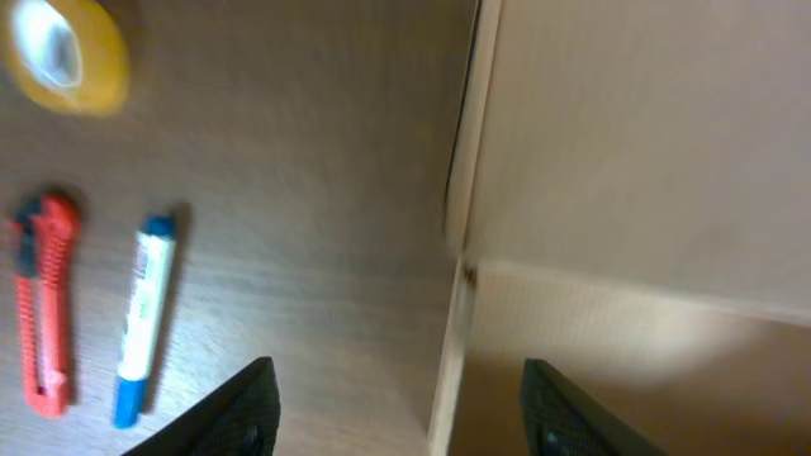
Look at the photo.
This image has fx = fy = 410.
Scanning the camera image from right to left, does the red utility knife at (x=46, y=221) show up earlier than the gripper?
A) yes
B) no
-> B
If I rotate the picture 90 degrees clockwise, is the gripper below or above the yellow tape roll at (x=66, y=51)?
A) below
B) above
-> A
Working up from the photo's lower edge, would the yellow tape roll at (x=66, y=51) be met sooner than the red utility knife at (x=46, y=221)?
A) no
B) yes
-> A
If the camera rolled a full turn around its lens axis, which side of the image would the red utility knife at (x=46, y=221) be on, left or right?
A) right
B) left
-> B
